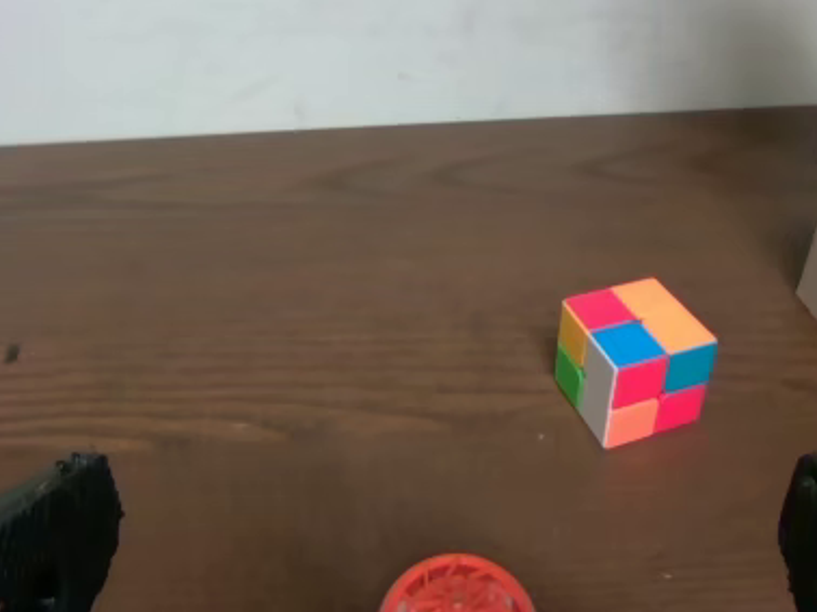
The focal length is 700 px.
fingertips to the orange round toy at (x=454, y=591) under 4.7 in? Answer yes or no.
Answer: no
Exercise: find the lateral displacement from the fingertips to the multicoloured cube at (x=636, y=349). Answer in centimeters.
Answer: 8.3 right
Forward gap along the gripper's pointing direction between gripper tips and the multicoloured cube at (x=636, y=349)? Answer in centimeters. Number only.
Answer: 17.2
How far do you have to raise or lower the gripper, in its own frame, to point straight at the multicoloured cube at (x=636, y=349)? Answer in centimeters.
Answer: 9.5 down
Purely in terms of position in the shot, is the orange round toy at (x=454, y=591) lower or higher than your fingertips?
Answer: lower
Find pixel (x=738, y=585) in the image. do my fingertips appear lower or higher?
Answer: higher
